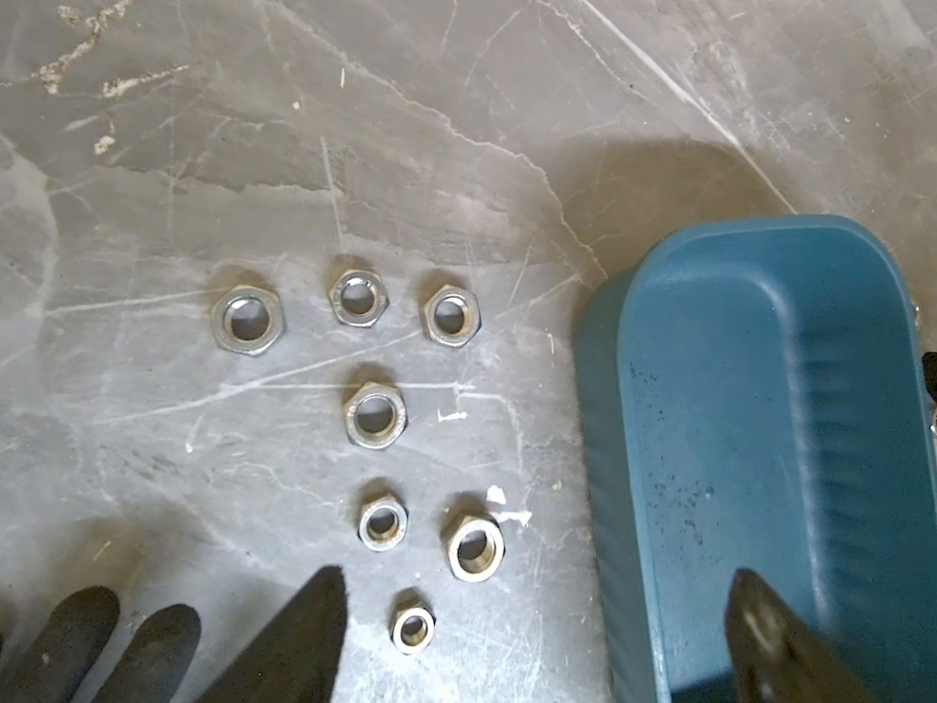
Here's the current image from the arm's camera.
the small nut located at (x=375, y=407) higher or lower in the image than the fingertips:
higher
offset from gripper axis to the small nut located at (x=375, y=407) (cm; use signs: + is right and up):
-6.4, -4.9
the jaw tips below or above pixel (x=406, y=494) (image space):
below
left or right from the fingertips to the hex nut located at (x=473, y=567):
left
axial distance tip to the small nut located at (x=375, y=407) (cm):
11.6
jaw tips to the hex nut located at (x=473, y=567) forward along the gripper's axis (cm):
9.0
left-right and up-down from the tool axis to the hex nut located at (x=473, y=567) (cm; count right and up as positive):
-2.3, -10.9
